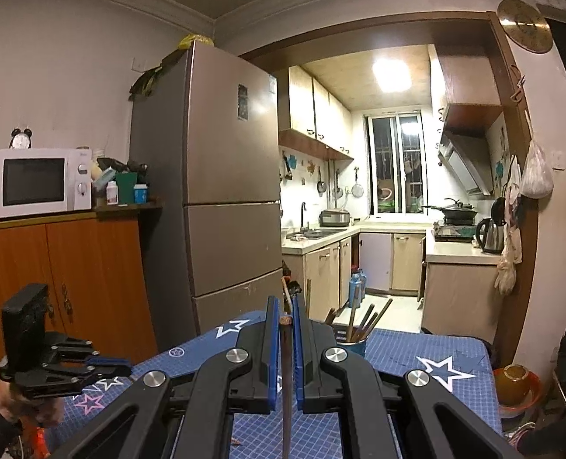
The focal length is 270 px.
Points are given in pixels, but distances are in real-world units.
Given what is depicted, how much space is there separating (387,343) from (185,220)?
783 millimetres

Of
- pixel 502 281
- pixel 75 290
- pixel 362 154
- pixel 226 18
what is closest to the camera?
pixel 75 290

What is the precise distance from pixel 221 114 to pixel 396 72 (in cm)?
198.9

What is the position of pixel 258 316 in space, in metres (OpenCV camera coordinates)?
(-0.084, 0.295, 0.872)

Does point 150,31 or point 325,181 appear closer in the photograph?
point 150,31

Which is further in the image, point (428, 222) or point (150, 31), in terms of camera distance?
point (428, 222)

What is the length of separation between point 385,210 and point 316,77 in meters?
1.93

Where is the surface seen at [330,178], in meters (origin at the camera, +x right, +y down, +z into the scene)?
(0.622, -0.678, 3.479)

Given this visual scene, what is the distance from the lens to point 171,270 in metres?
1.04

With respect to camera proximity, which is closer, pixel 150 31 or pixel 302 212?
pixel 150 31

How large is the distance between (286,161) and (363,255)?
1.38 metres

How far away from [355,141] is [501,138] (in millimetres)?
2235

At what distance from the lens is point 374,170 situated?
11.093 ft

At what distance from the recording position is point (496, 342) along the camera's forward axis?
1097 mm

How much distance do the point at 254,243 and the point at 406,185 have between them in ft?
8.93

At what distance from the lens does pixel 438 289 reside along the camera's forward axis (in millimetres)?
1336

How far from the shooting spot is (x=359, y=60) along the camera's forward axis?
1947mm

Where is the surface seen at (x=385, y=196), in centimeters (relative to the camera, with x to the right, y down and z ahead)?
(135.4, -43.7, 336.2)

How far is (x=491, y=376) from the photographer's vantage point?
15.18 inches

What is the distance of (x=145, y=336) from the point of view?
3.311ft

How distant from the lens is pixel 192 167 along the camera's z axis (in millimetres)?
930

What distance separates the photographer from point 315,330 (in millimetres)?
96

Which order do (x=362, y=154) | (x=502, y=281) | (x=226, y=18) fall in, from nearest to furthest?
1. (x=502, y=281)
2. (x=226, y=18)
3. (x=362, y=154)
